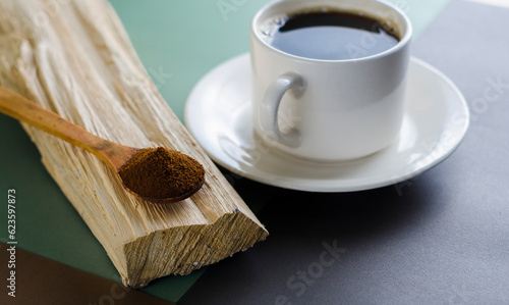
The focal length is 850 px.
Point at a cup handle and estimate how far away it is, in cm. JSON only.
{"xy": [274, 104], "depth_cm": 41.8}
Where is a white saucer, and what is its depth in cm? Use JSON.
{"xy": [284, 170], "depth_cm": 43.9}
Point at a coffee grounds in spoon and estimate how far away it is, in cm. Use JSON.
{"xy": [161, 173], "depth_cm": 39.1}
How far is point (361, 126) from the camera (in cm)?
43.0
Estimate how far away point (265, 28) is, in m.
0.454
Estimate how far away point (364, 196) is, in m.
0.438
